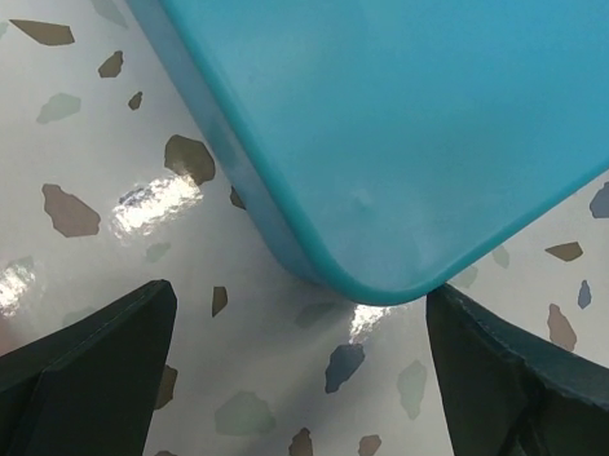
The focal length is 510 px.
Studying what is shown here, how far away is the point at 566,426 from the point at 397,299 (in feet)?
0.185

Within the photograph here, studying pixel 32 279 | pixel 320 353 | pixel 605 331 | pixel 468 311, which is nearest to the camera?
pixel 468 311

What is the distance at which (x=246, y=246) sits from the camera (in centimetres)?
17.3

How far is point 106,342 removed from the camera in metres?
0.103

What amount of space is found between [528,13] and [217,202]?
10.9 cm

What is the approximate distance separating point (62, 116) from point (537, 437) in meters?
0.156

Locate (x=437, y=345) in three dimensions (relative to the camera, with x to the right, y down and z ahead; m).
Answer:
(0.036, 0.032, 0.135)

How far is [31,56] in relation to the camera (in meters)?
0.160

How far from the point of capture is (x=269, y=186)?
116 mm

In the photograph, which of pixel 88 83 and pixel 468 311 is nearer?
pixel 468 311

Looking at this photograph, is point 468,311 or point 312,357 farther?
point 312,357

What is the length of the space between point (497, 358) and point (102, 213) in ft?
0.412

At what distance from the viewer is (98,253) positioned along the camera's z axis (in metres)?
0.162

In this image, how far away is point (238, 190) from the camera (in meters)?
0.166

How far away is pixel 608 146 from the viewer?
13.4 cm

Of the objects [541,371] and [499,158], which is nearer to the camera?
[541,371]

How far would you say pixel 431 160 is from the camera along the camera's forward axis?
0.396ft

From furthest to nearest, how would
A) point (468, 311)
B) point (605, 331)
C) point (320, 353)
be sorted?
1. point (605, 331)
2. point (320, 353)
3. point (468, 311)

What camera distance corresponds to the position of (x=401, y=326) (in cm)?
18.5

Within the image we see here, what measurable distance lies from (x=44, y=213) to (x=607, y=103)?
16.9cm

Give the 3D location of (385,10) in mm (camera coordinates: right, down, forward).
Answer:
(20, -52, 118)

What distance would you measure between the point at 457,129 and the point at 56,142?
122 mm

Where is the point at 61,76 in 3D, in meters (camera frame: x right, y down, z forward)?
(-0.078, -0.048, 0.162)
